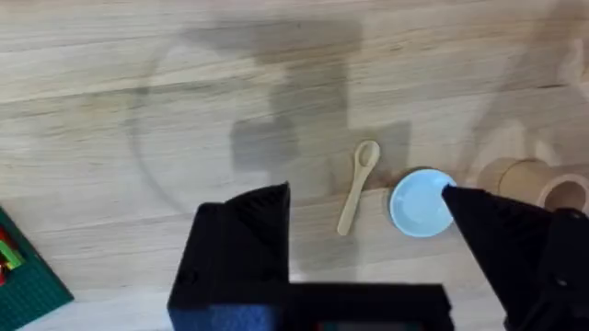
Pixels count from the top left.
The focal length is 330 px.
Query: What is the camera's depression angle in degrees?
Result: 77 deg
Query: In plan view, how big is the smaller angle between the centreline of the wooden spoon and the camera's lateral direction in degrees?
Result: 71 deg
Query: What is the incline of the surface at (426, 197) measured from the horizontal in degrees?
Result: 3 deg
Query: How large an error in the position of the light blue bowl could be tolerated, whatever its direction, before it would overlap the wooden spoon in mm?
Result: 31 mm
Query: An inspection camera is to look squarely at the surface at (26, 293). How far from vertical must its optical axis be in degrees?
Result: 2 deg
